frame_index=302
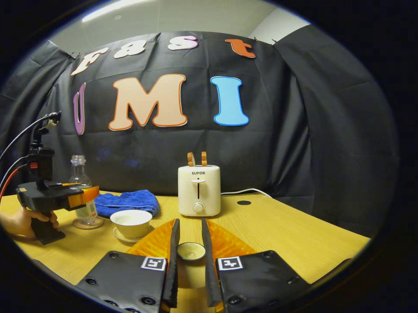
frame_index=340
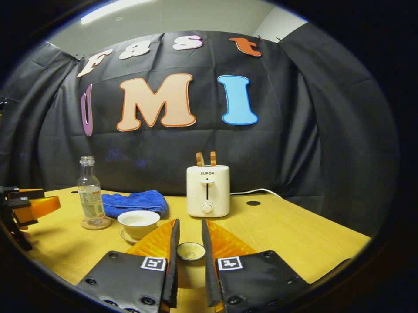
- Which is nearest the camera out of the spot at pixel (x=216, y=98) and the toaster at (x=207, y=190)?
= toaster at (x=207, y=190)
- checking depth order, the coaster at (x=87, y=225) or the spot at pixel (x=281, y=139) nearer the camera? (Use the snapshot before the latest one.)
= coaster at (x=87, y=225)
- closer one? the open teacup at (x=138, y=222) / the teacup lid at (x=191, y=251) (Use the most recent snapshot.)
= teacup lid
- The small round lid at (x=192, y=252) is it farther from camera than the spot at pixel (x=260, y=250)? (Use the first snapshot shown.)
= no
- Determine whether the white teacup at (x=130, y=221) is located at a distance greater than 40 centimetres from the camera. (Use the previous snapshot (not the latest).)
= no
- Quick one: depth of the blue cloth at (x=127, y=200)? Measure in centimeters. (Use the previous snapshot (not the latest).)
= 38.1
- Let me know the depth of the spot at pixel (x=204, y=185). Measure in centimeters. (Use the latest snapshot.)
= 37.3
